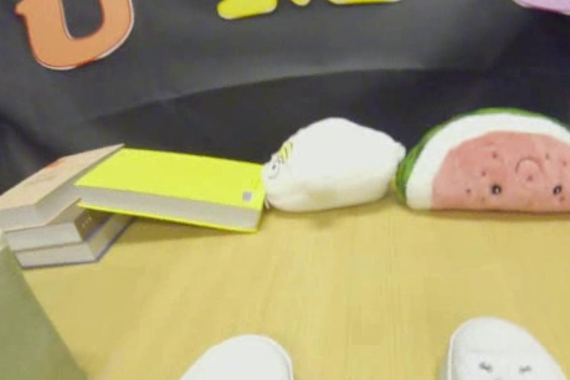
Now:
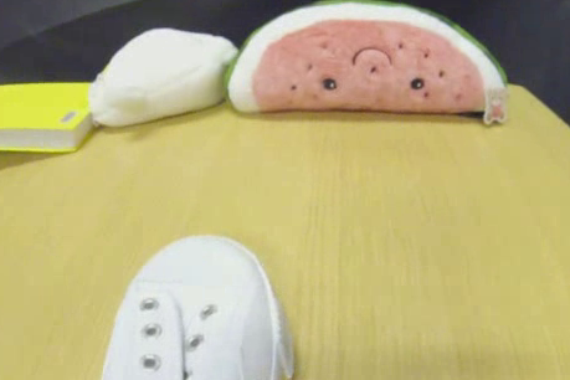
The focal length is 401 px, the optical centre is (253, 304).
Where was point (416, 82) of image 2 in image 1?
[557, 188]
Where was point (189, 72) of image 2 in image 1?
[374, 168]
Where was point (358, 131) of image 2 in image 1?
[515, 230]
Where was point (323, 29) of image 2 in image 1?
[492, 139]
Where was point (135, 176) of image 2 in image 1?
[349, 264]
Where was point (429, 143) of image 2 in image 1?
[567, 241]
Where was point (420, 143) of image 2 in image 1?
[561, 241]
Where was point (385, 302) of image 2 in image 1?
out of view
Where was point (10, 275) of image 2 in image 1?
hidden
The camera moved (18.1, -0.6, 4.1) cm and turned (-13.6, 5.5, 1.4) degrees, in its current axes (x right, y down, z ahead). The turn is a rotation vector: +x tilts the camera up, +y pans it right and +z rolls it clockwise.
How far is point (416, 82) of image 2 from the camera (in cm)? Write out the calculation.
Same point in image 1: (557, 188)
Lens distortion: too large to triangulate
Depth by eye ≈ 33.4 cm
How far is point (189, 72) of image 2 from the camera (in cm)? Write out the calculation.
Same point in image 1: (374, 168)
Lens distortion: too large to triangulate
Depth by eye ≈ 38.4 cm
